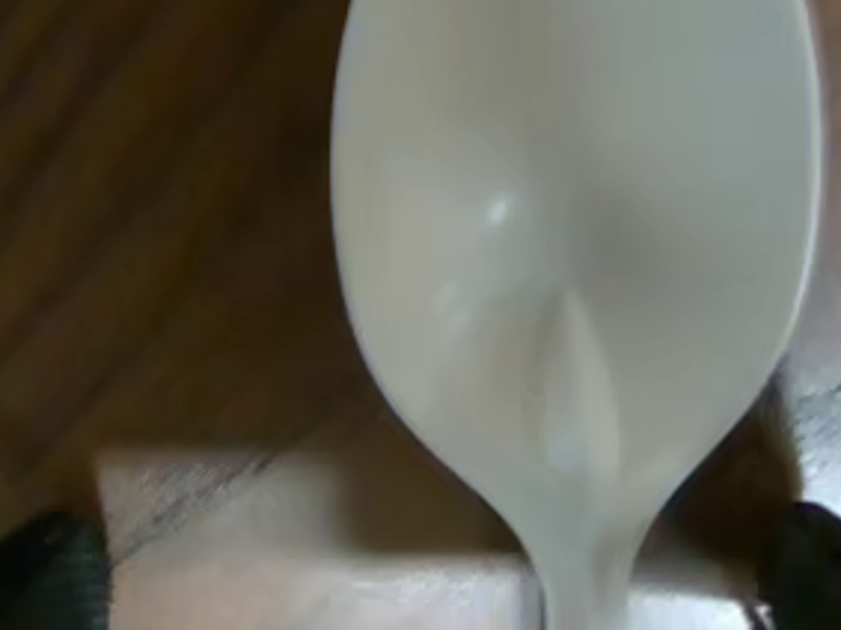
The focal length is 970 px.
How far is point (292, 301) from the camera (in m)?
0.089
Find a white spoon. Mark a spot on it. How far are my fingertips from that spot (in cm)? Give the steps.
Where the fingertips would meet: pixel (413, 587), depth ≈ 9.5 cm
White spoon: pixel (580, 93), depth ≈ 8.0 cm
Ahead = object depth - fingertip depth = 8.0 - 9.5 = -1.5 cm
Right of the fingertips ≈ 1.4 cm
Down from the fingertips ≈ -4.6 cm
Total distance = sqrt(ahead^2 + right^2 + down^2) = sqrt((-1.5)^2 + 1.4^2 + (-4.6)^2) = 5.0 cm
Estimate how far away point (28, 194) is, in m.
0.086
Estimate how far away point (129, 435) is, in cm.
9.3
